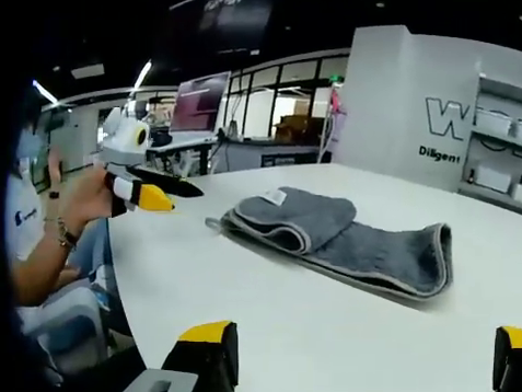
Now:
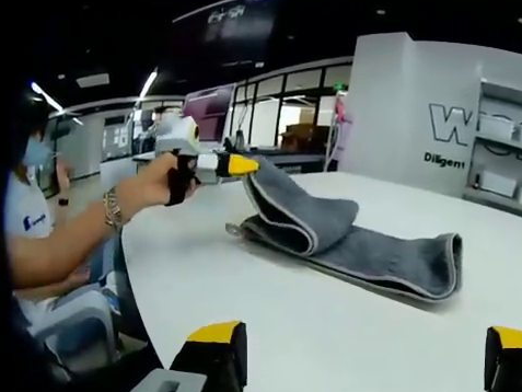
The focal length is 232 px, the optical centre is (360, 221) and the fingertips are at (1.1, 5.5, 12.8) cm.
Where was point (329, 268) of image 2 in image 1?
[316, 264]
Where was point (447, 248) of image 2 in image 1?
[434, 240]
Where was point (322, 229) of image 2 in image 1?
[314, 229]
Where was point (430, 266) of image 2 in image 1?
[418, 261]
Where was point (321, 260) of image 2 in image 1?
[308, 255]
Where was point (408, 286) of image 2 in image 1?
[395, 284]
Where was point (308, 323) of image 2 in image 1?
[296, 323]
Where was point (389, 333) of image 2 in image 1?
[377, 333]
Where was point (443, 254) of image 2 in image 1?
[431, 247]
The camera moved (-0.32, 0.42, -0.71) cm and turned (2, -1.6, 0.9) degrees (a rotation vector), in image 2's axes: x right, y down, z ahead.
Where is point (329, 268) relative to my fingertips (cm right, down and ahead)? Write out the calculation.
Match in image 1: (316, 264)
Lens distortion: small
Corrected for the turn = (316, 264) rotated by (-2, 1.6, -0.9) degrees = (323, 273)
Shift in x = 323 - 329 = -6 px, too small to triangulate
Depth ≈ 31.3 cm
Right of the camera ≈ -4.2 cm
Down from the camera ≈ 6.5 cm
From the fingertips = (right, down, depth) - fingertips = (-4.2, 6.5, 31.3) - (1.1, 5.5, 12.8) = (-5.3, 1.0, 18.5) cm
If I closed now, would that point be between the fingertips? no
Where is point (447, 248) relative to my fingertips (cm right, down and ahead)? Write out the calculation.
Match in image 1: (434, 240)
Lens distortion: small
Corrected for the turn = (434, 240) rotated by (-2, 1.6, -0.9) degrees = (442, 247)
Shift in x = 442 - 447 = -5 px, too small to triangulate
Depth ≈ 32.2 cm
Right of the camera ≈ 12.6 cm
Down from the camera ≈ 3.8 cm
From the fingertips = (right, down, depth) - fingertips = (12.6, 3.8, 32.2) - (1.1, 5.5, 12.8) = (11.5, -1.7, 19.4) cm
If I closed now, would that point be between the fingertips? no
